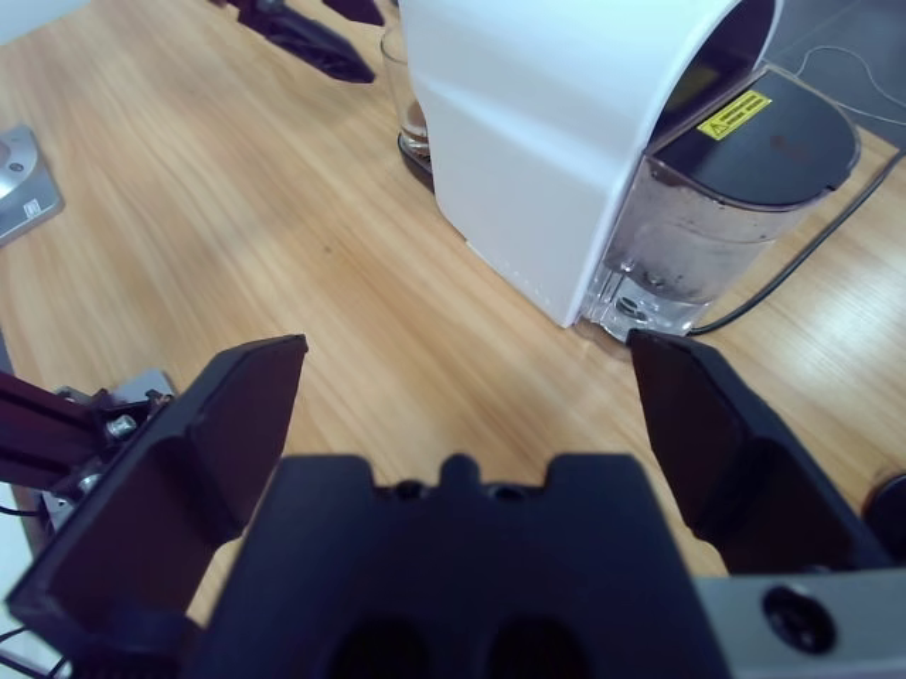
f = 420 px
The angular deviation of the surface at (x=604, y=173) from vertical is 9°.
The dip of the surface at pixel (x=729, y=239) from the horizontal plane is 85°.
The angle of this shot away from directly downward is 28°.
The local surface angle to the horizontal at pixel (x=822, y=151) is 1°.
